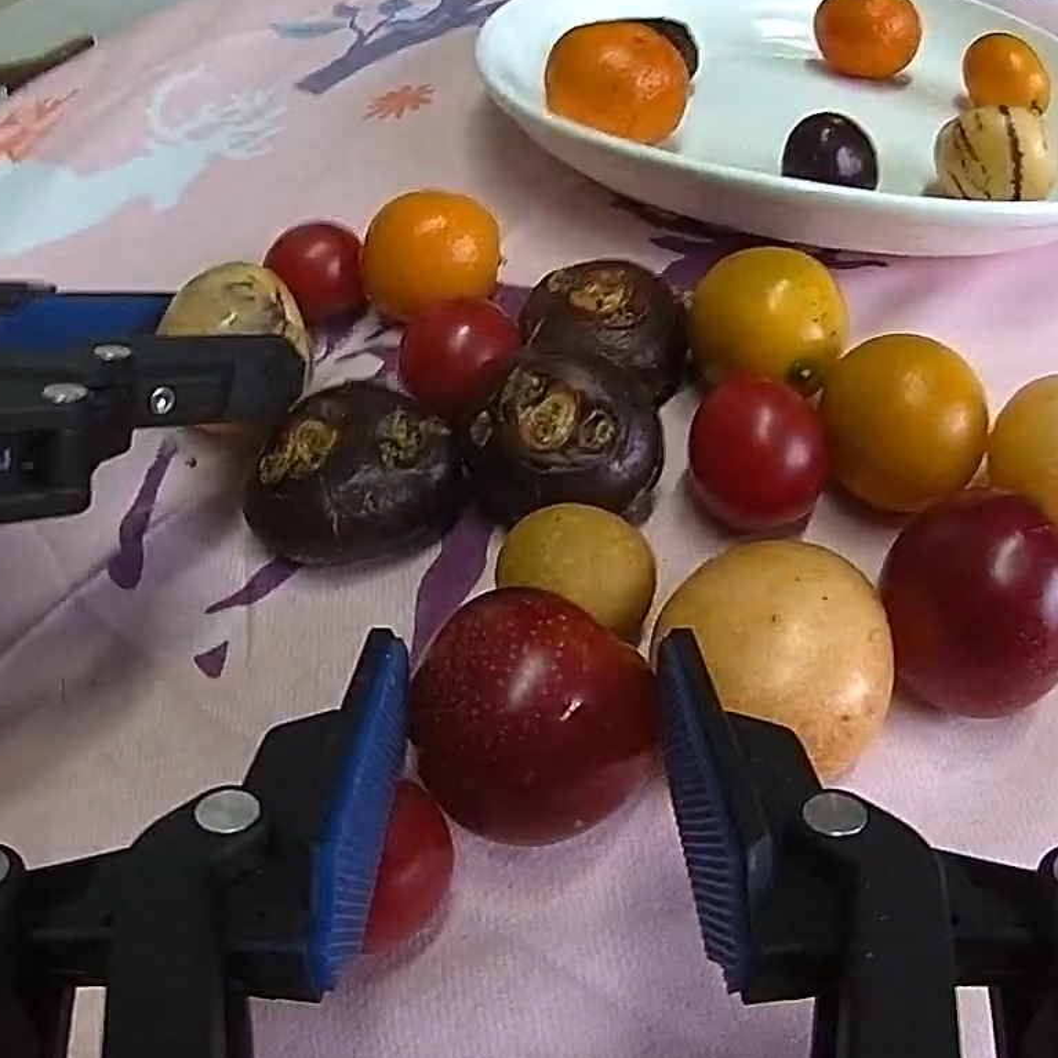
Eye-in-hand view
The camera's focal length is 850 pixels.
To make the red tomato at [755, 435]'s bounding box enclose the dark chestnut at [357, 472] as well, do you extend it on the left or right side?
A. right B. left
B
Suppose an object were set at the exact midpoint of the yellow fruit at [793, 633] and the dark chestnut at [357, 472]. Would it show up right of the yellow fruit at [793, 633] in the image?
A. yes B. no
B
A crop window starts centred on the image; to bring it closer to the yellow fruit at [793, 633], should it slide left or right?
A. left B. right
B
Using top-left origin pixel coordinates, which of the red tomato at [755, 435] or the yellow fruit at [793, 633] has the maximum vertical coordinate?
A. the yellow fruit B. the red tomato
A
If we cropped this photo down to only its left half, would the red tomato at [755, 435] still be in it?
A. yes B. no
B
